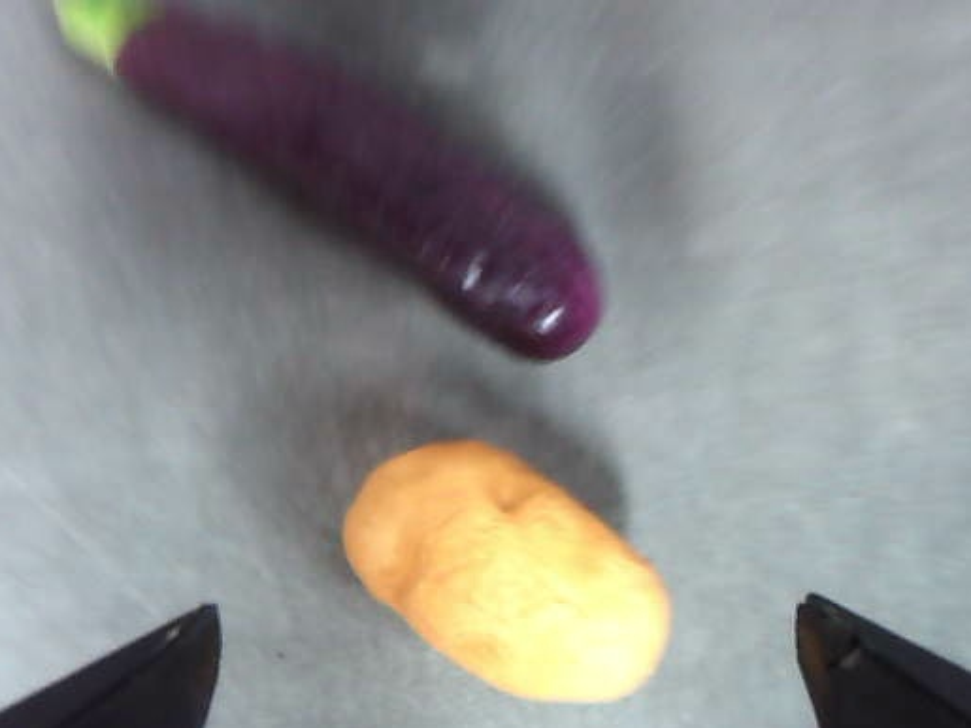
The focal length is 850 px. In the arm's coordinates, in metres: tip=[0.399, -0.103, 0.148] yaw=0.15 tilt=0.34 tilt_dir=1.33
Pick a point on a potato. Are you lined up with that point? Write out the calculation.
Potato: at (510, 572)
Spot straight below the gripper: (469, 549)
Gap right in the picture ~ 0.010 m
Gap up in the picture ~ -0.006 m
Picture right, in the arm's axes = (cos(yaw), sin(yaw)) = (cos(0.15), sin(0.15)) = (0.989, 0.149)
Picture up, in the arm's axes = (-sin(yaw), cos(yaw)) = (-0.149, 0.989)
Move = gap right * picture right + gap up * picture up = 0.010 * (0.989, 0.149) + (-0.006) * (-0.149, 0.989) = (0.011, -0.004) m
New position = tip + move = (0.399, -0.103) + (0.011, -0.004) = (0.410, -0.107) m
Distance to move = sqrt(0.011**2 + (-0.004)**2) = 0.012 m
Lined up (within 0.02 m)? 0.012 < 0.02, so yes
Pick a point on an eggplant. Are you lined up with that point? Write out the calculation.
Eggplant: at (368, 168)
Spot straight below the gripper: (469, 549)
Gap right in the picture ~ -0.024 m
Gap up in the picture ~ 0.099 m
Picture right, in the arm's axes = (cos(yaw), sin(yaw)) = (cos(0.15), sin(0.15)) = (0.989, 0.149)
Picture up, in the arm's axes = (-sin(yaw), cos(yaw)) = (-0.149, 0.989)
Move = gap right * picture right + gap up * picture up = -0.024 * (0.989, 0.149) + 0.099 * (-0.149, 0.989) = (-0.038, 0.094) m
New position = tip + move = (0.399, -0.103) + (-0.038, 0.094) = (0.361, -0.009) m
Distance to move = sqrt((-0.038)**2 + 0.094**2) = 0.101 m
Lined up (within 0.02 m)? 0.101 >= 0.02, so no
